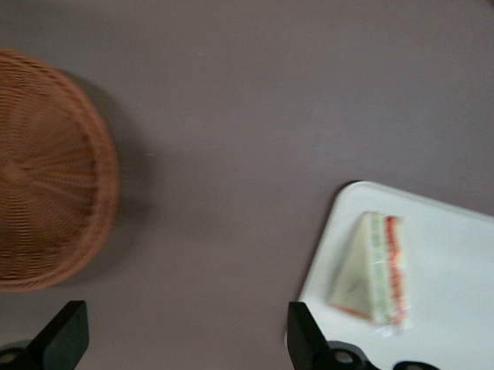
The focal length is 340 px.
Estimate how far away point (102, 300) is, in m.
0.483
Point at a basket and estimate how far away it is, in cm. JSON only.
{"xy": [26, 180], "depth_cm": 44.8}
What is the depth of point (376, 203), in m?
0.443
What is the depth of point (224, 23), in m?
0.414
